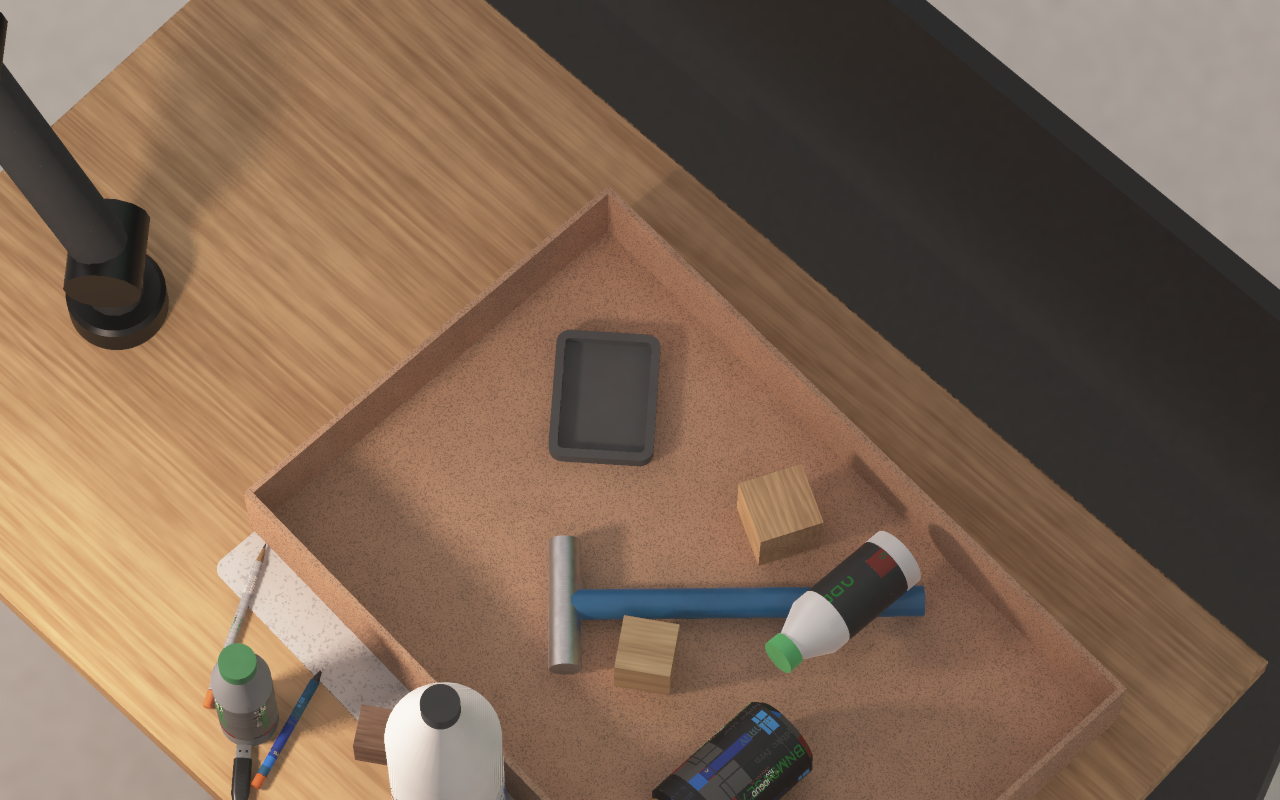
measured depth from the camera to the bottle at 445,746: 342 centimeters
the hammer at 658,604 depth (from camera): 372 centimeters
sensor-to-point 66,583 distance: 376 centimeters
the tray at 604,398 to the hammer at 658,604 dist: 20 centimeters
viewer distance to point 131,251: 373 centimeters
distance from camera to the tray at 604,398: 382 centimeters
